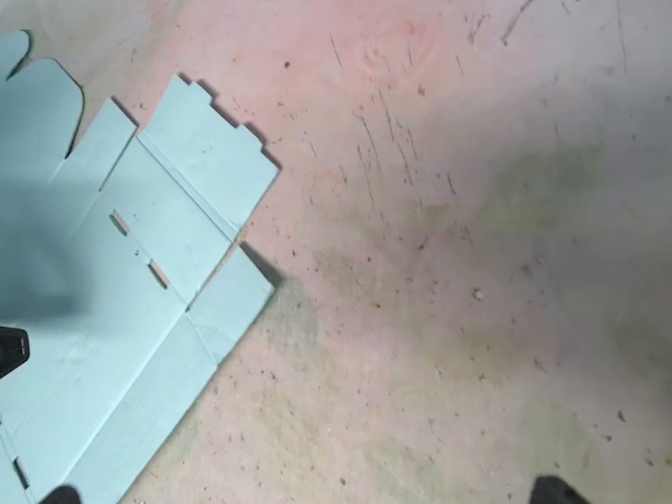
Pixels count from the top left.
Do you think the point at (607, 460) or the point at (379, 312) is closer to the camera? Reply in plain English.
The point at (607, 460) sits closer.
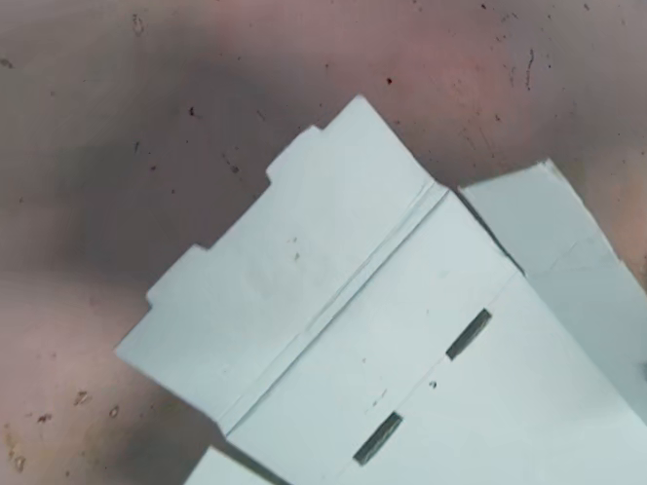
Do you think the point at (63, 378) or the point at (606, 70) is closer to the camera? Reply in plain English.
The point at (63, 378) sits closer.
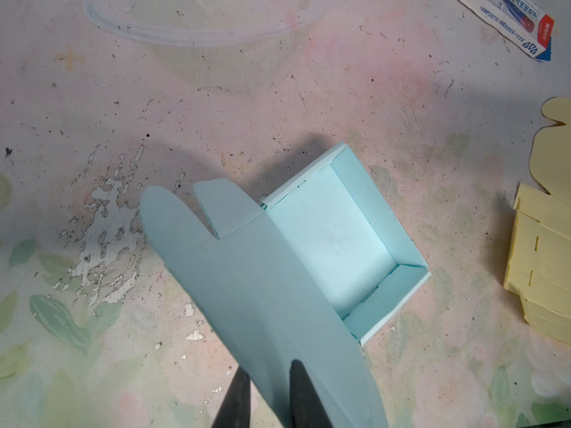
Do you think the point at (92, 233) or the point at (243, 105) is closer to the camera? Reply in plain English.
The point at (92, 233) sits closer.
